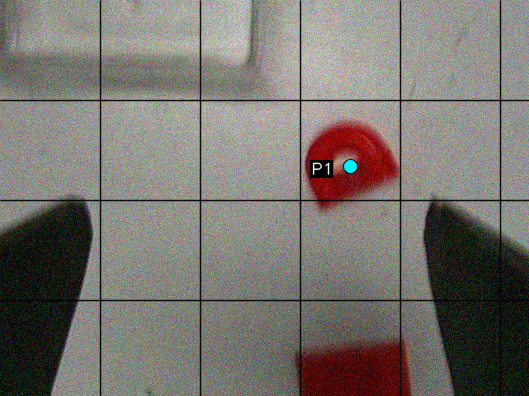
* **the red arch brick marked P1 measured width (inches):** 1.9
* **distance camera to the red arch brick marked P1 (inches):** 13.8
